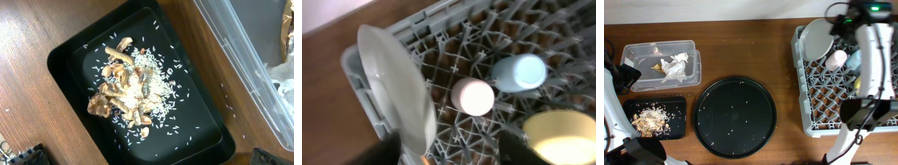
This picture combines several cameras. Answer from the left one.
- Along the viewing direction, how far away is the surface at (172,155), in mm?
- The estimated depth of the surface at (172,155) from the camera is 352 mm.
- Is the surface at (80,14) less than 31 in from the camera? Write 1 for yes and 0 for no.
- 1
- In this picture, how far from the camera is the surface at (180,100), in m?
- Along the camera's viewing axis, the surface at (180,100) is 0.333 m out.
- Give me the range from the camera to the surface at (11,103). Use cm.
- The surface at (11,103) has a depth from the camera of 37.2 cm.
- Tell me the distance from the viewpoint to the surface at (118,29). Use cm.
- From the lens, the surface at (118,29) is about 32.6 cm away.
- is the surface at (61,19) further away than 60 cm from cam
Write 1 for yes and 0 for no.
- 0
